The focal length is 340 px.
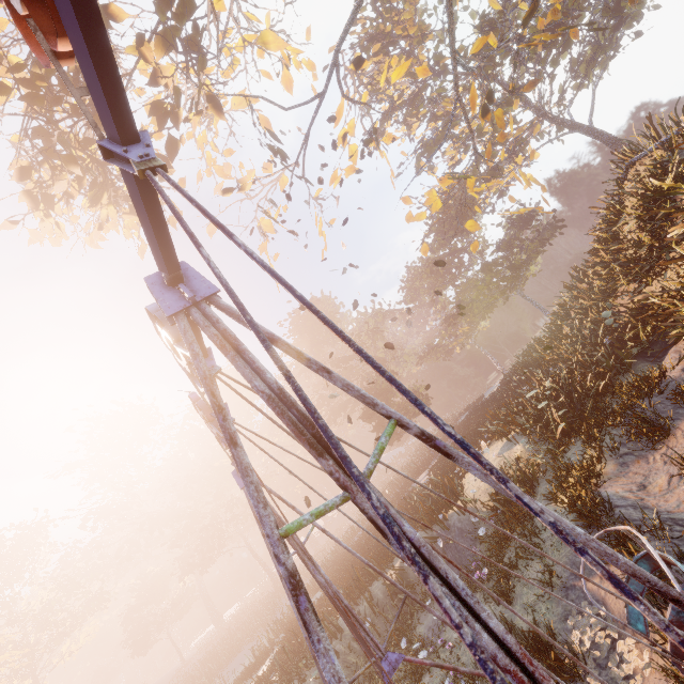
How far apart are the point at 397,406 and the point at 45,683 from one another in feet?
189

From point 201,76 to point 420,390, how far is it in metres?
26.6

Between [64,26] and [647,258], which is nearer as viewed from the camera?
[64,26]

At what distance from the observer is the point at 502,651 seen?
167 centimetres

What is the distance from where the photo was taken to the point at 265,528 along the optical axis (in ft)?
5.93

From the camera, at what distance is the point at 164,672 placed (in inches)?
2499

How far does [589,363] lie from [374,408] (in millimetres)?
13728

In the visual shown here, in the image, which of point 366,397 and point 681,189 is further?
point 681,189

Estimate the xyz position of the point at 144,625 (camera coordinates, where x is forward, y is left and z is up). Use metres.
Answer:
(48.50, 27.96, -40.24)

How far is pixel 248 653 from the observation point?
32406mm

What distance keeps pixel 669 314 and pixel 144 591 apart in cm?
6590

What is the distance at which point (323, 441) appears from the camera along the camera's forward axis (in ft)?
6.91

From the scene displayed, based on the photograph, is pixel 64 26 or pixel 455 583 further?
pixel 455 583

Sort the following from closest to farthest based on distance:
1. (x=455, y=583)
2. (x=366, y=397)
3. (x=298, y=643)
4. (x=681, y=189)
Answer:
(x=455, y=583) → (x=366, y=397) → (x=681, y=189) → (x=298, y=643)

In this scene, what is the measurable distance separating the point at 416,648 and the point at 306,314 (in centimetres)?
4492

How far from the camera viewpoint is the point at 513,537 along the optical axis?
3141 millimetres

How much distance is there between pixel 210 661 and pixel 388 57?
6302cm

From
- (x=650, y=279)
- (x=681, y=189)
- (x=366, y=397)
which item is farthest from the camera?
(x=650, y=279)

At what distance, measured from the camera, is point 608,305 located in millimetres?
12438

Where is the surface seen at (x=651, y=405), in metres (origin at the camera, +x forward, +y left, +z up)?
(8.67, -7.85, -1.61)

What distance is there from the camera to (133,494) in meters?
47.1

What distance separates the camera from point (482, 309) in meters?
39.3

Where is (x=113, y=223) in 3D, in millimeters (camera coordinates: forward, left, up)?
(15312, 10216, 5288)
